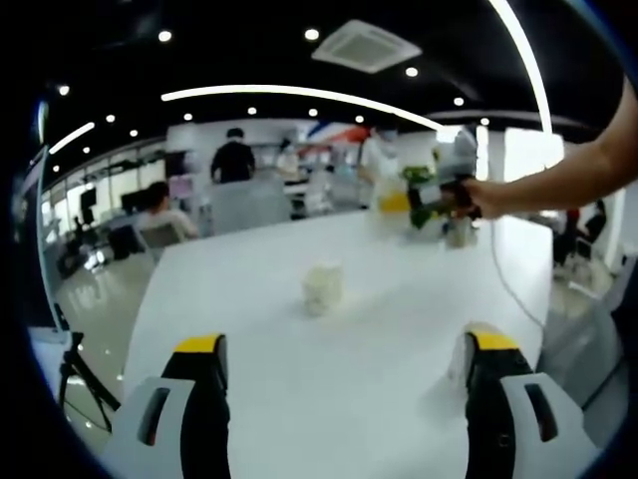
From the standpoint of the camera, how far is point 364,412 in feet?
0.706

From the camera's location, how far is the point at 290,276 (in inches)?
22.67

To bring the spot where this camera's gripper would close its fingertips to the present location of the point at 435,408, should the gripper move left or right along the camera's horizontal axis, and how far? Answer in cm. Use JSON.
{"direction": "right", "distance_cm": 13.1}

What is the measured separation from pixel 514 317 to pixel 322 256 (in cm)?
60.1

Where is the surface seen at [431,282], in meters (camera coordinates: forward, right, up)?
(0.531, 0.242, -0.100)

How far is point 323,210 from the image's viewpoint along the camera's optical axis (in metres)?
2.802

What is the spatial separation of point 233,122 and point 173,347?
5.241 meters

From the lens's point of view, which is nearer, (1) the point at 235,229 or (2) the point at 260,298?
(2) the point at 260,298

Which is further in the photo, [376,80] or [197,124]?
[197,124]

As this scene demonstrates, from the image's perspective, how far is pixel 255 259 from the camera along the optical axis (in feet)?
2.243

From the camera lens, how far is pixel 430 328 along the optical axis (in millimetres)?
367

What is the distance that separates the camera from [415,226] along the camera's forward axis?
32.67 inches

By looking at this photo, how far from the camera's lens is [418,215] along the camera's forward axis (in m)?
0.804

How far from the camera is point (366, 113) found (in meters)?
5.499

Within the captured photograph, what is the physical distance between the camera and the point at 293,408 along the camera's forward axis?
0.218m

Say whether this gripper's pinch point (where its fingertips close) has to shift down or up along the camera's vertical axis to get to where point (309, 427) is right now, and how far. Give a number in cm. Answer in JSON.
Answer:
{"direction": "down", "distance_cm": 17.8}

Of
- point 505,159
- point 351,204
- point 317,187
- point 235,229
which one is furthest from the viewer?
point 505,159

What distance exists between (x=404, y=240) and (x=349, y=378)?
672mm

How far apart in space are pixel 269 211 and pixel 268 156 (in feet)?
13.743

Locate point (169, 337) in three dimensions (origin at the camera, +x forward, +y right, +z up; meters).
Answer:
(0.300, -0.354, -0.190)

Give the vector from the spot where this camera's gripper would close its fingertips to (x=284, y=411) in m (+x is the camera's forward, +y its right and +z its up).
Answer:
(0.088, -0.073, -0.171)

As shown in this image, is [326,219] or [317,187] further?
[317,187]

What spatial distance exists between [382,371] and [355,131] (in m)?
6.424

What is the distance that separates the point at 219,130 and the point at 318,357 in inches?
207.63

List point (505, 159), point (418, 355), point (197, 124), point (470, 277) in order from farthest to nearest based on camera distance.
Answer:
point (505, 159), point (197, 124), point (470, 277), point (418, 355)

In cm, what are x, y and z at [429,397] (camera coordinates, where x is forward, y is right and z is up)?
(22.5, 12.4, -21.5)

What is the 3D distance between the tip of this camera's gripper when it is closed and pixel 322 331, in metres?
0.274
